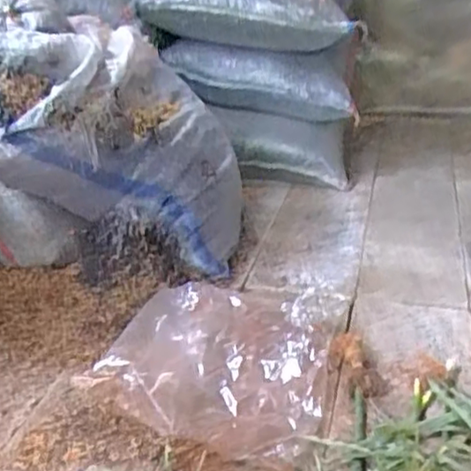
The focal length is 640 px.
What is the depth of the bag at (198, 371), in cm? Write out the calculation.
Edge pixels: (80, 378), (329, 378)
Actual span ≈ 37.5 cm
Apparent span = 329 − 80 = 249 px
Distance from the camera = focal length × actual span / apparent span = 640 × 37.5 / 249 = 96.4 cm
